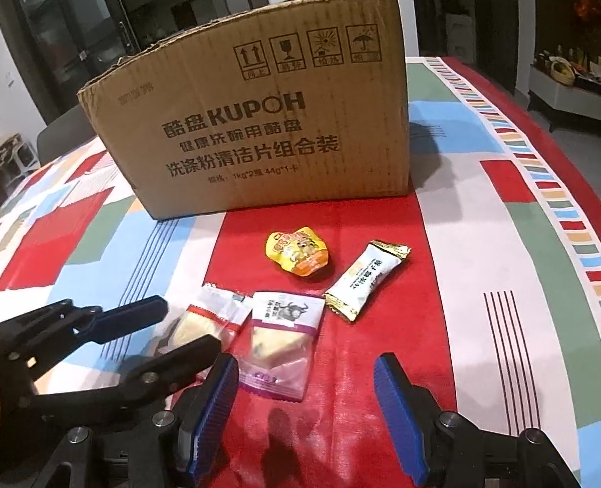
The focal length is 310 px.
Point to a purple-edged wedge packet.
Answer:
(281, 346)

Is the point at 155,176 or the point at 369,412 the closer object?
the point at 369,412

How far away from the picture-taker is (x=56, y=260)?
0.30m

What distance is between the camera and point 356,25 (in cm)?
13.3

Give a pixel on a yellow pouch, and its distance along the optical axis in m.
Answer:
(298,251), 0.187 m

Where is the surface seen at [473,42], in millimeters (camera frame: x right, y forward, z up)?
(1781, 2369, 2190)

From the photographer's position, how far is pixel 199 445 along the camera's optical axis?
0.216ft

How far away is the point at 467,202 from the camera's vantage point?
20.8 centimetres

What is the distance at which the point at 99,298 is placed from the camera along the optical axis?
22.8 centimetres

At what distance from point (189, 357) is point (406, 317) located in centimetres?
11.6

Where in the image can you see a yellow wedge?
[207, 327]

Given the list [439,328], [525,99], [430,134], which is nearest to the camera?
[439,328]

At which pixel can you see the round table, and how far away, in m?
[527, 281], 0.153 m

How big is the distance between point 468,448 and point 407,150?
181mm

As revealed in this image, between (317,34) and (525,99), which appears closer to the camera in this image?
(317,34)

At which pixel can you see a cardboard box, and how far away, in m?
(262,131), 0.194 m

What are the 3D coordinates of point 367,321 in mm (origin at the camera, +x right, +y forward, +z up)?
(37, 163, -42)

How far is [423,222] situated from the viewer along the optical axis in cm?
20.4

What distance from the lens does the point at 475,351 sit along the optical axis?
13.6 centimetres

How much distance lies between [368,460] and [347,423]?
2.1 centimetres

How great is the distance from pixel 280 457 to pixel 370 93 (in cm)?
20.3

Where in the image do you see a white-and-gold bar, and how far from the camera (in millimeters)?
[366,284], 168 millimeters

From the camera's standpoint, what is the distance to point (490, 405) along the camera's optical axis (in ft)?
0.38
